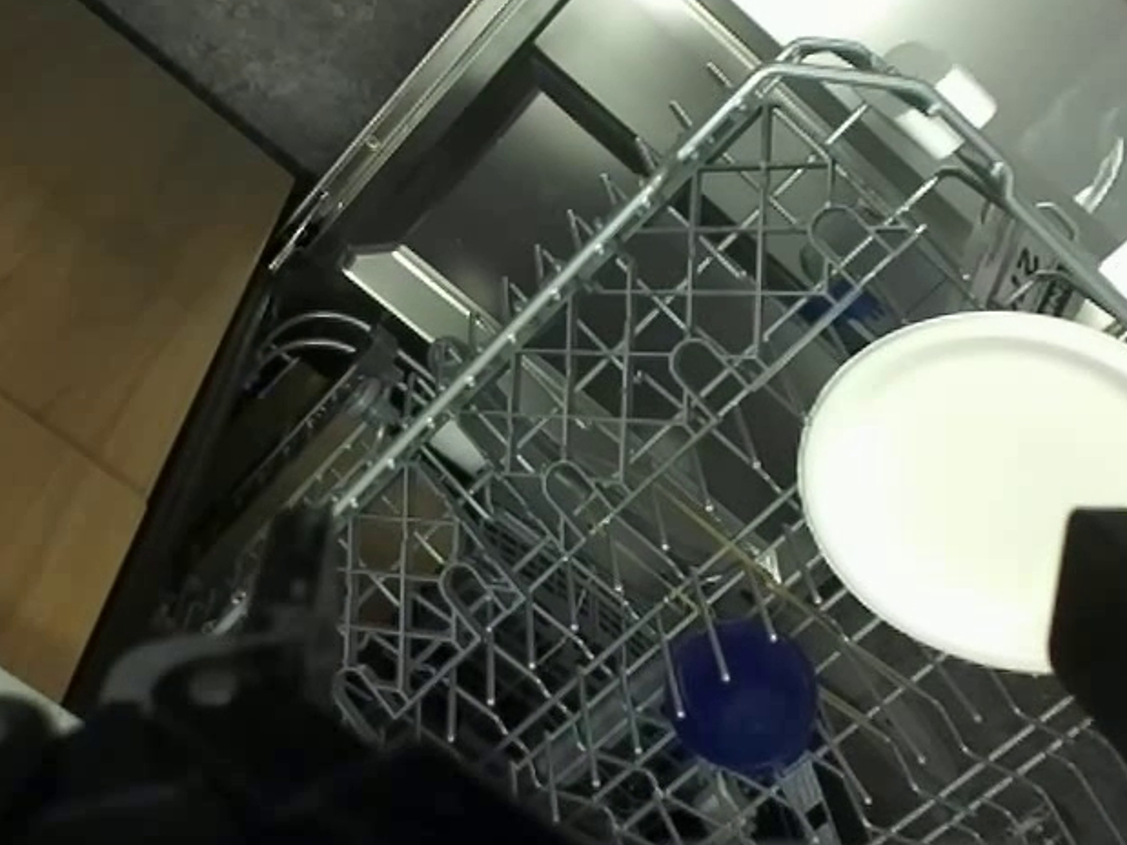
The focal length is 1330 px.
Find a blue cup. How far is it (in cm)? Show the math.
Pixel: (747, 698)
Endpoints: (743, 618), (743, 778)
Apparent span = 778 - 618 = 160 px
Real span ≈ 8.3 cm
Distance = focal length × real span / apparent span = 1330 × 8.3 / 160 = 69.0 cm
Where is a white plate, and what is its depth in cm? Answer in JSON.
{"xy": [995, 476], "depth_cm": 58.6}
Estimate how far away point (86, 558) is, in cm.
56.3
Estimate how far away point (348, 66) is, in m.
1.25
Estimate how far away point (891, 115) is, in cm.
54.0
